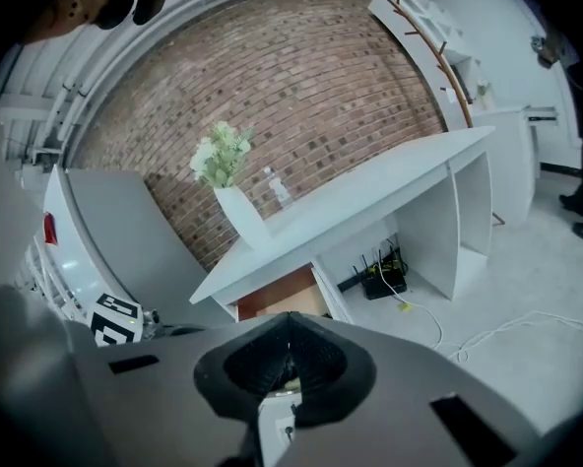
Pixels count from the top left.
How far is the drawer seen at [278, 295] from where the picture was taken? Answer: It's about 0.468 m away.
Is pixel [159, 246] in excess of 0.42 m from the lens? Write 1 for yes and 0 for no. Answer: 1
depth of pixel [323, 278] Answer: 0.384 m.
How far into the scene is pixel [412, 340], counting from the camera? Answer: About 0.490 m.
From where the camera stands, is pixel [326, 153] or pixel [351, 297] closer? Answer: Pixel [326, 153] is nearer.
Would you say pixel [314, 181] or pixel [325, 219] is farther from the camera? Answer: Farther: pixel [314, 181]
